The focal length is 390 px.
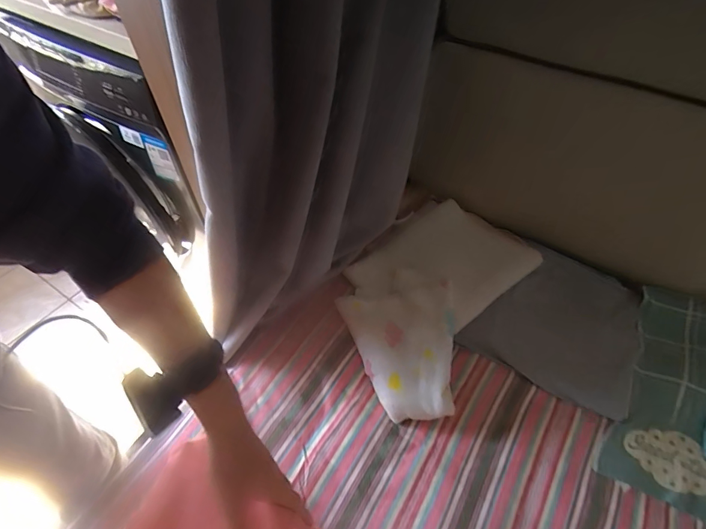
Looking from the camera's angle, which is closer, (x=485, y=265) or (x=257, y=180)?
(x=257, y=180)

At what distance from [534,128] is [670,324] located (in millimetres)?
454

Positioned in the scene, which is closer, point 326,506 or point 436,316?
point 326,506

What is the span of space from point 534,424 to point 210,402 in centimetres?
55.2

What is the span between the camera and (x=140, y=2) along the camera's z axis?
501mm

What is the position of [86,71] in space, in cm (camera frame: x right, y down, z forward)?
(-50.8, -36.9, 73.6)

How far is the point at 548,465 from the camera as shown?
630 mm

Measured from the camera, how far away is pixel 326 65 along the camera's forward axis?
0.419 m

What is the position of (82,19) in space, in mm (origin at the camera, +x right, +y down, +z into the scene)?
(-481, -436, 686)

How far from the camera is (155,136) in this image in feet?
2.559

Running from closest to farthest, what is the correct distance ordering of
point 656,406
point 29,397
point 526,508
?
point 29,397 < point 526,508 < point 656,406

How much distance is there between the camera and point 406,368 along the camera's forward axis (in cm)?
67.1

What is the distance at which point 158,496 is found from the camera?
419 millimetres

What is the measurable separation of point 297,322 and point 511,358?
41.4cm

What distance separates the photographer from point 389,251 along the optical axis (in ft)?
2.810

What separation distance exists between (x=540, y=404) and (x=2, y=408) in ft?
2.675

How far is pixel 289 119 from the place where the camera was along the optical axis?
0.533 m

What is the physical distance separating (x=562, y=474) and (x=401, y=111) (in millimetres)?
689

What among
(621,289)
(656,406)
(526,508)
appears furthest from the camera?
(621,289)

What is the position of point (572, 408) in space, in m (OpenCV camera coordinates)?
(0.391, 0.256, 0.688)

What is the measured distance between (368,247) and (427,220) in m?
0.161

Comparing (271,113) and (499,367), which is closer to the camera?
(271,113)

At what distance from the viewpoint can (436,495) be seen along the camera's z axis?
59.7 cm
